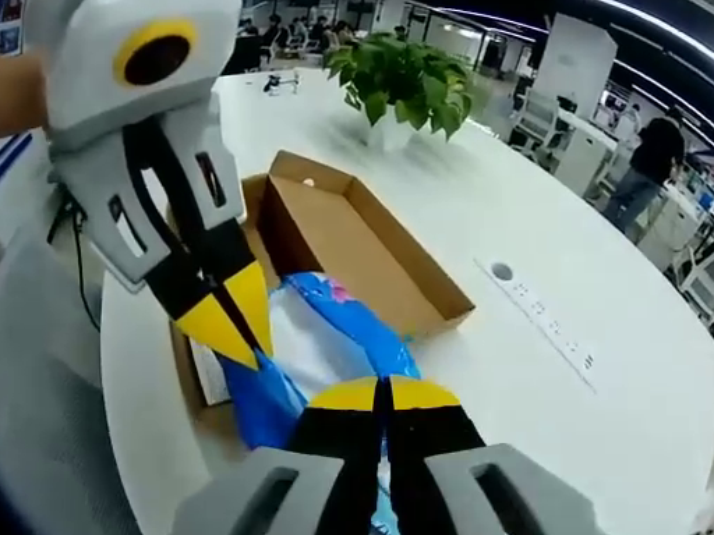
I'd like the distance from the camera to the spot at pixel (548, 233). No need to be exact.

Roughly 0.5 meters.

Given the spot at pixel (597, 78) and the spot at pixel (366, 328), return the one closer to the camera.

The spot at pixel (366, 328).

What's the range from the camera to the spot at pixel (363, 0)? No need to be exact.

Roughly 4.3 meters.

